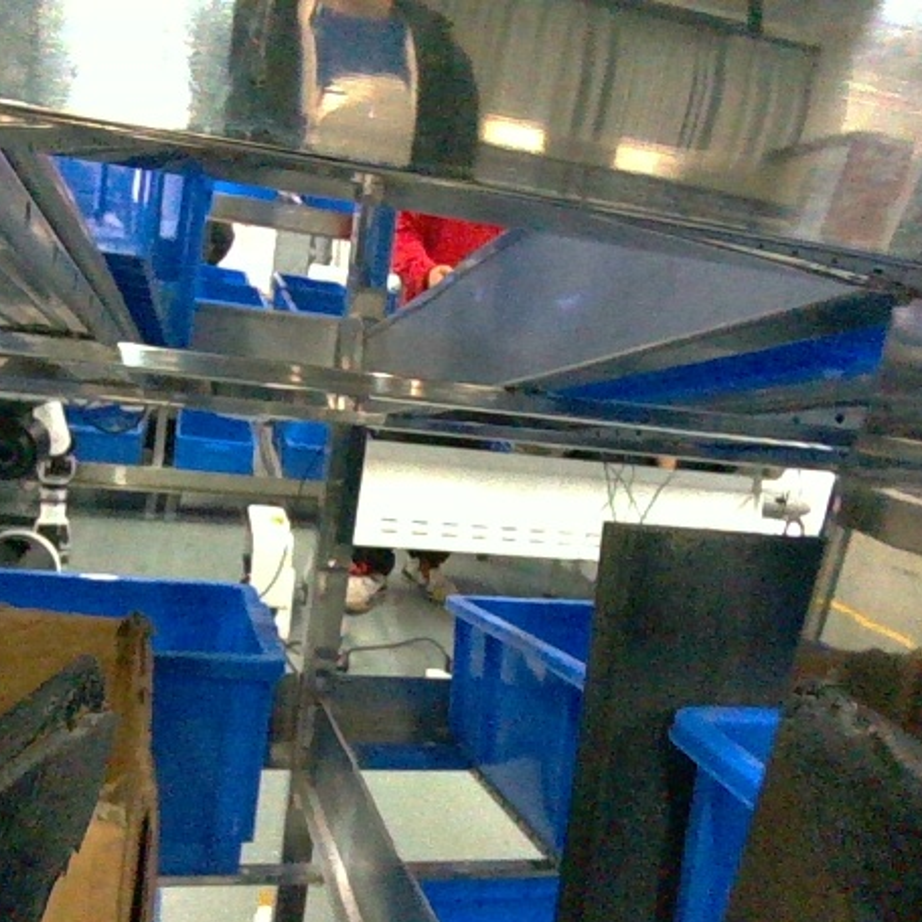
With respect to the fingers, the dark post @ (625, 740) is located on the right.
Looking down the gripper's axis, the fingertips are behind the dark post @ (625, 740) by 261 millimetres.
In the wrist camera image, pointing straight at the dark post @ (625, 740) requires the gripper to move down.
